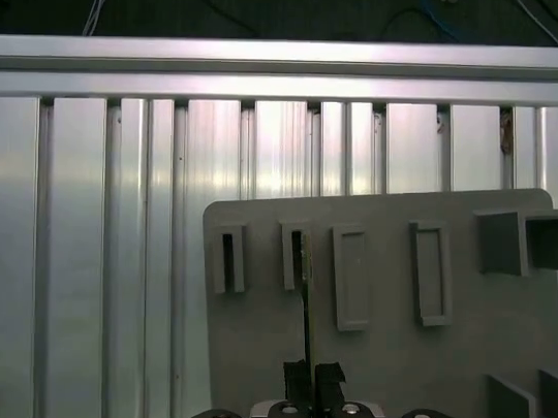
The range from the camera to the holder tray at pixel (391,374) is 23.0 cm.
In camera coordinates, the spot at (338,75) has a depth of 25.1 cm.
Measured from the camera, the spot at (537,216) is 19.8 cm away.
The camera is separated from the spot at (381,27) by 110.7 cm.
